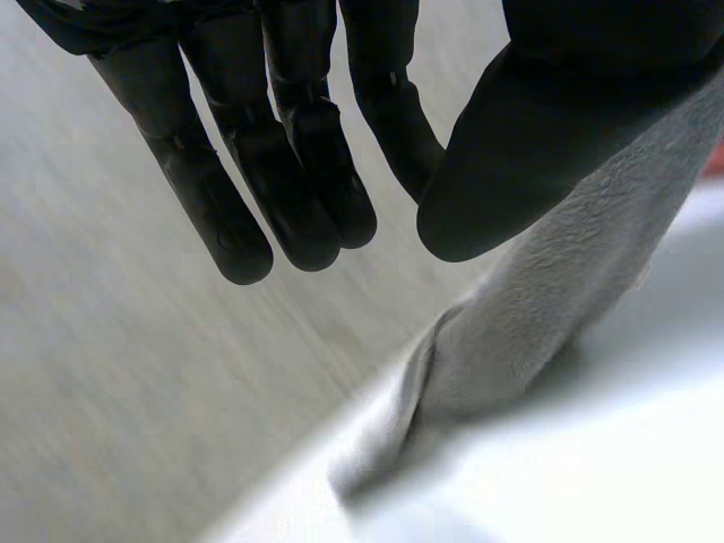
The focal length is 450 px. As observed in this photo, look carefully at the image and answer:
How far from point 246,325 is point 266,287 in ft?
0.194

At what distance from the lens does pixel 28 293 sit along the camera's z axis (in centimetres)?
52.4

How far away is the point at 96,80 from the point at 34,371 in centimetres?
37.6

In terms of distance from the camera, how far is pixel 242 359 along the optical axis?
0.606 metres

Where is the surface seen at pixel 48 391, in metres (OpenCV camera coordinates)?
(-0.373, 0.138, 0.520)

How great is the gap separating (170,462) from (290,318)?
0.779 feet

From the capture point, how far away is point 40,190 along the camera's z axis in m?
0.540

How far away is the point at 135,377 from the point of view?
0.555m

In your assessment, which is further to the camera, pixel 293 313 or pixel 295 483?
pixel 293 313

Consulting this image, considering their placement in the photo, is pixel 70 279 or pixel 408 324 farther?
pixel 408 324

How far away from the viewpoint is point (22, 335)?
1.696 feet

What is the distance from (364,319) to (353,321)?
0.062ft

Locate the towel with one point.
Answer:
(533, 328)

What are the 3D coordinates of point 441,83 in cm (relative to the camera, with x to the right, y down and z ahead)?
(13.8, -33.9, 77.9)

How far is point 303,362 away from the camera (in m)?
0.636

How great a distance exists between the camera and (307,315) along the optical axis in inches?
25.43

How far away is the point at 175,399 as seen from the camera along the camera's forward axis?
0.570 metres
